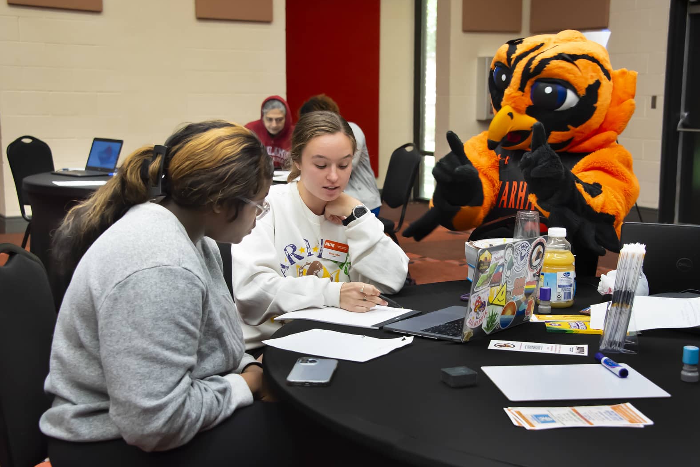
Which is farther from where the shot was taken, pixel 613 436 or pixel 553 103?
pixel 553 103

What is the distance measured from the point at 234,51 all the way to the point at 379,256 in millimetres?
4354

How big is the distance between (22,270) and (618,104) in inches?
86.8

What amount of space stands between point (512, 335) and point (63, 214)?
2827 mm

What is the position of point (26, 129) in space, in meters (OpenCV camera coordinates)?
(-2.61, -0.84, 5.32)

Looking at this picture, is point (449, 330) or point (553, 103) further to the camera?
point (553, 103)

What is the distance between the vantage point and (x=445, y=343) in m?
1.44

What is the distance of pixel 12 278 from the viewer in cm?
128

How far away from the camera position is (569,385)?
1184 millimetres

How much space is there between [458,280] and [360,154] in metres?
2.22

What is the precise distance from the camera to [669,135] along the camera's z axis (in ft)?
18.3

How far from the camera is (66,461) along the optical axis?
1173 mm

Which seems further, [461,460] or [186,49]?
[186,49]

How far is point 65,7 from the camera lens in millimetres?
5238

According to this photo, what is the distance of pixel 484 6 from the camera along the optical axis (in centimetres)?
652

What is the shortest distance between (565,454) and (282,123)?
13.7 feet

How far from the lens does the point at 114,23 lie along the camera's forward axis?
543 cm

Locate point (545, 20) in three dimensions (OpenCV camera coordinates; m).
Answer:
(1.93, -2.10, 6.52)

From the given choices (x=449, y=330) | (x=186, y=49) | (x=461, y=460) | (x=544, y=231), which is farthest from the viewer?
(x=186, y=49)

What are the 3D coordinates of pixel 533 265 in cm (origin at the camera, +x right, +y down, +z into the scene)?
(43, 8, 156)

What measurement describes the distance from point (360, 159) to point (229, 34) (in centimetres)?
231

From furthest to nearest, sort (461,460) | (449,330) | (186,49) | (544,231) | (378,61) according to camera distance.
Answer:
(378,61)
(186,49)
(544,231)
(449,330)
(461,460)

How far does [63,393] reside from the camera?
118 centimetres
